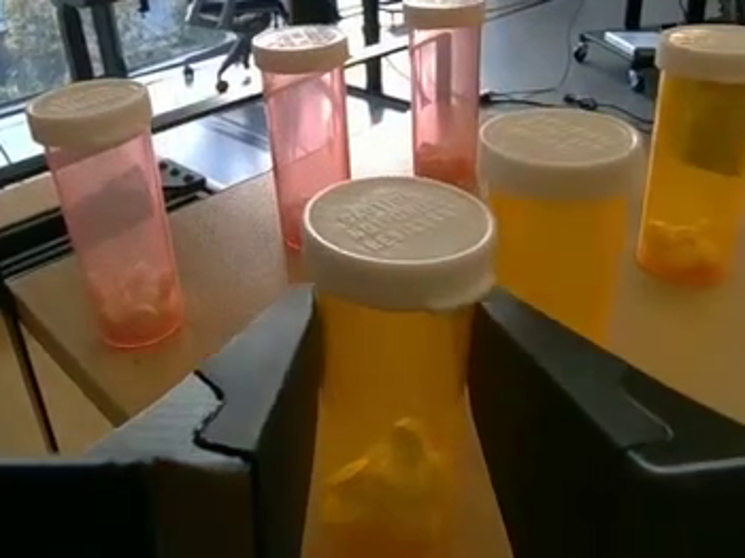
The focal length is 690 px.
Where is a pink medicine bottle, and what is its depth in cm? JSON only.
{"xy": [445, 13], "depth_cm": 21.0}
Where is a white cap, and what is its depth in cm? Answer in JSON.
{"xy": [399, 233], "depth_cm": 9.2}
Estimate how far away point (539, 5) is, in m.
4.476
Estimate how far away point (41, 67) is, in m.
3.420
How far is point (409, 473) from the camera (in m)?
0.100
